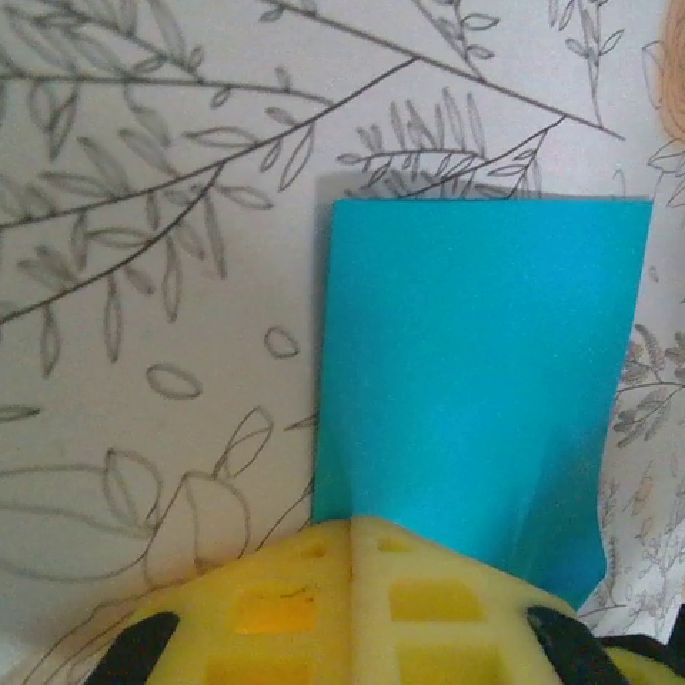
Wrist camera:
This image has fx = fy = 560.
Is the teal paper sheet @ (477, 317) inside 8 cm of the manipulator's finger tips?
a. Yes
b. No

a

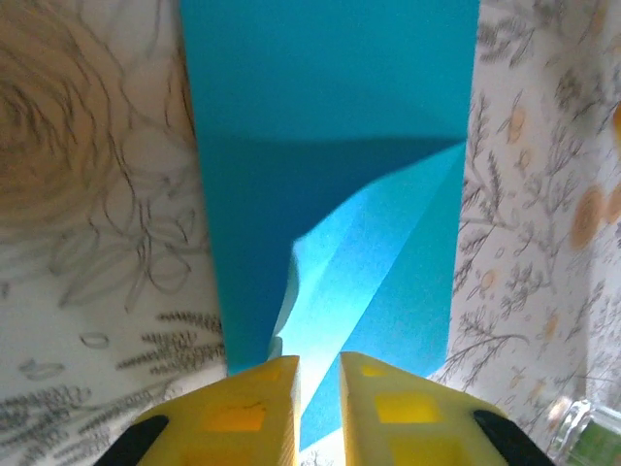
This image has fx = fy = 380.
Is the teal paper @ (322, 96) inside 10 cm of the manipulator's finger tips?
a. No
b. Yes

b

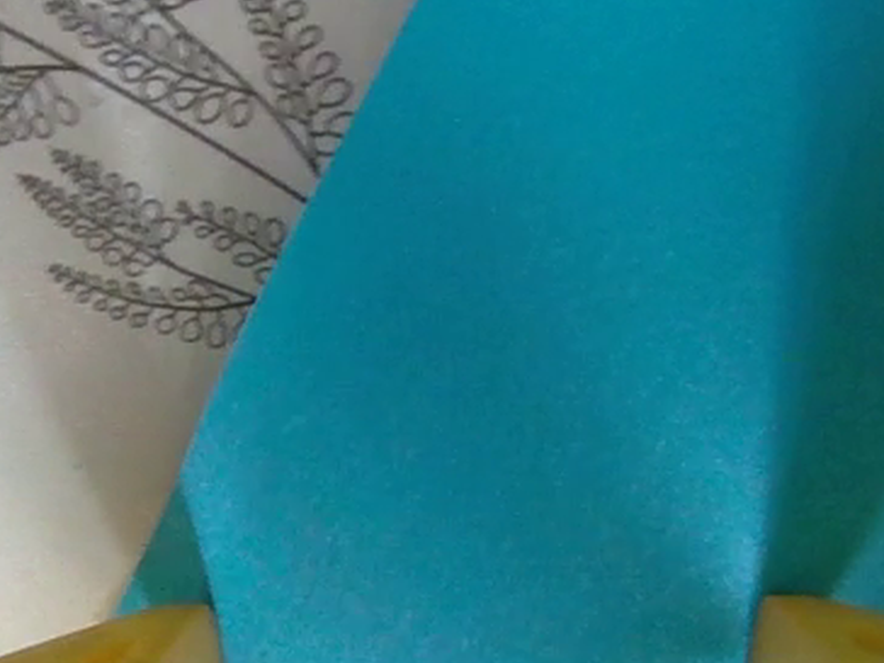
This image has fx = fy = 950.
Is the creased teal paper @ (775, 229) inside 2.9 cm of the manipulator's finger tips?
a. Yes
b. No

b

